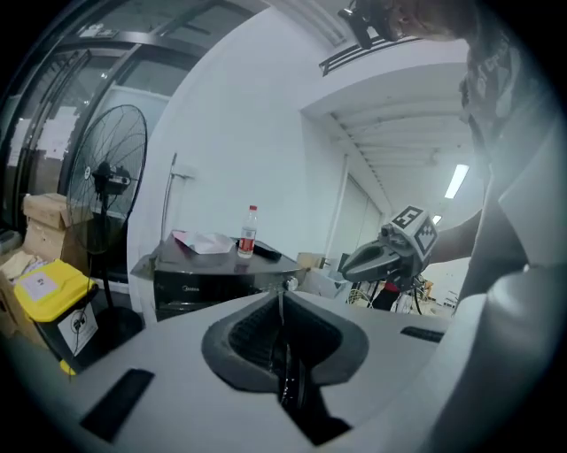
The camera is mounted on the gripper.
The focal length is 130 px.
Query: Please report the distance between the lens and point (316, 153). Measure in centimetres.
Result: 150.8 centimeters.
Query: Tell me how far it is between point (324, 110) and the machine @ (204, 279). Measure in centimetres.
Result: 180.4 centimeters.
Query: Tell me the distance from the camera to the machine @ (204, 279). Measure in centimetres.
Result: 32.9 centimeters.
Query: How far is point (221, 171) from where the picture was taken (centimetres)?
Result: 95.5 centimeters.
Query: Work out how far point (300, 266) is from the camera's viewpoint. Measure in centimetres.
Result: 59.4 centimeters.
Query: Quick sanity check: point (209, 172) more than 40 centimeters out from the camera? Reply YES or NO.
Result: YES.
Query: Camera distance of point (324, 110) (centimetres)?
Result: 116.4 centimeters.
Query: Is point (357, 176) further back in the scene than point (313, 188)? Reply YES or NO.
Result: YES.
